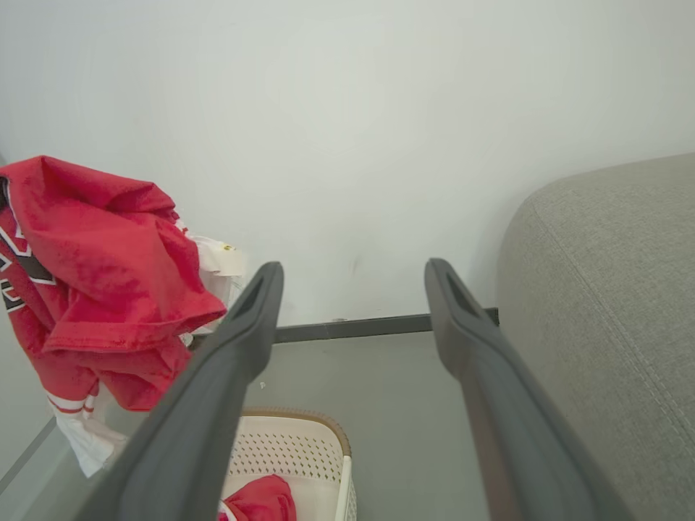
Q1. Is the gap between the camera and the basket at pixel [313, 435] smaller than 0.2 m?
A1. No

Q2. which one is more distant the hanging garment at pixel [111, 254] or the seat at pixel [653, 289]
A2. The seat

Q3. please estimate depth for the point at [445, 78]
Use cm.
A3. 45.7 cm

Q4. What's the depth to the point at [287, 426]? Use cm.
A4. 48.4 cm

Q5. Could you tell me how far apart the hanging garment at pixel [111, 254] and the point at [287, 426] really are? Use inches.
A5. 14.5 in

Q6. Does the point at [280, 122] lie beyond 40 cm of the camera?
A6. Yes

